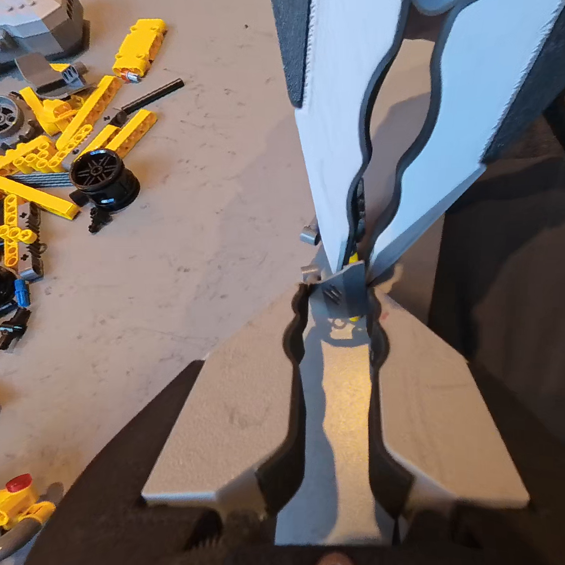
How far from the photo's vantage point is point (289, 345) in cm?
10.1

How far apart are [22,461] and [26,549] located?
0.127ft

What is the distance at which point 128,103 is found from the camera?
0.293 meters

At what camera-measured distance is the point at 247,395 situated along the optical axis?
8.4 cm

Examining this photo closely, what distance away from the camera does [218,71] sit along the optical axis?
0.296 meters

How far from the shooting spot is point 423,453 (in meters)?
0.064

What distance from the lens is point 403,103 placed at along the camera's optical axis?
242mm

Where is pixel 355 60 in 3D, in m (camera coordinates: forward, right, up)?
(0.111, 0.023, 0.063)

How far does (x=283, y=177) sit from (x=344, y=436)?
157mm

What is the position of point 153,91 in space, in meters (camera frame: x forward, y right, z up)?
(0.300, -0.087, 0.133)

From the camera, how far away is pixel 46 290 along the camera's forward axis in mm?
230

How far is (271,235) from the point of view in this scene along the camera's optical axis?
21.5cm

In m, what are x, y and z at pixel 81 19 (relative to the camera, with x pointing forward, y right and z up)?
(0.345, -0.152, 0.203)

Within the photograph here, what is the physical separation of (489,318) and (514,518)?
228 millimetres

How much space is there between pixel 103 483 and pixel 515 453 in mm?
78

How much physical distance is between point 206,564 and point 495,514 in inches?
1.84

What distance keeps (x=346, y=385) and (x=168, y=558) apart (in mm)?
119

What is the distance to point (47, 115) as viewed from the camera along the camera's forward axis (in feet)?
0.945
